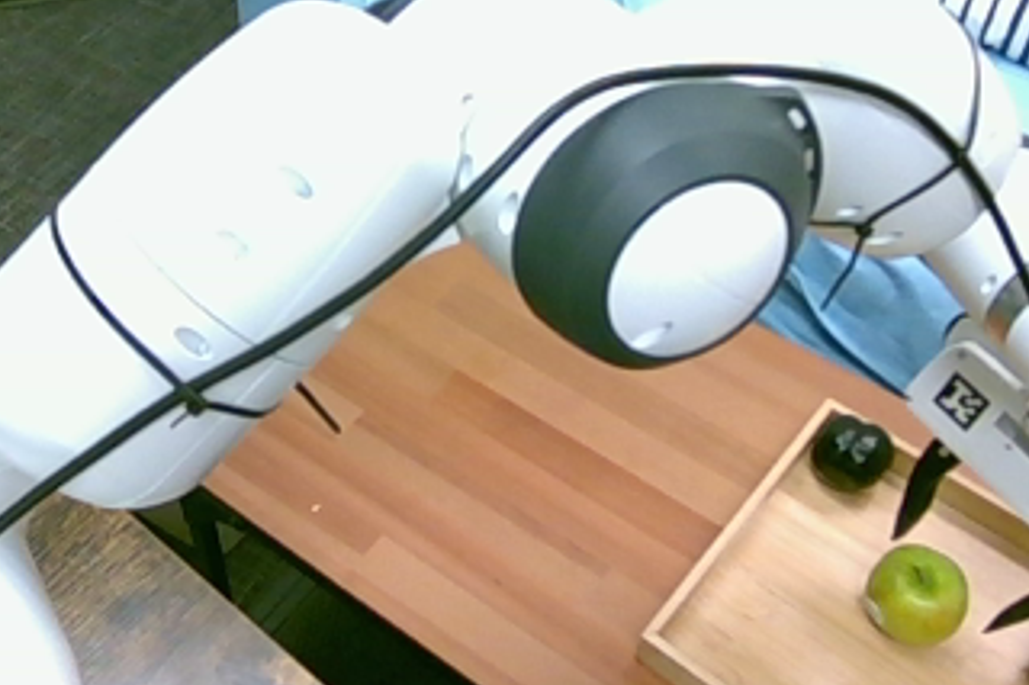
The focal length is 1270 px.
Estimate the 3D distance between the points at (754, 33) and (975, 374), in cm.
48.4
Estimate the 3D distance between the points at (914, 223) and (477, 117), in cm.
20.6
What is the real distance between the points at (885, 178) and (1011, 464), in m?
0.426
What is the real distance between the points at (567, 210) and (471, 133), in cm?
6.3
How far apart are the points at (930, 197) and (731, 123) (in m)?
0.145
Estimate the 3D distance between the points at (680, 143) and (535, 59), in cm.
7.0
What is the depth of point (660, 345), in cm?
44.1
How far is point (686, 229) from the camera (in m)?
0.416
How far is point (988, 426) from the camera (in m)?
0.848
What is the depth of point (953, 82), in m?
0.502
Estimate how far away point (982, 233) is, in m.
0.724
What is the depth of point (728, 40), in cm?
48.5
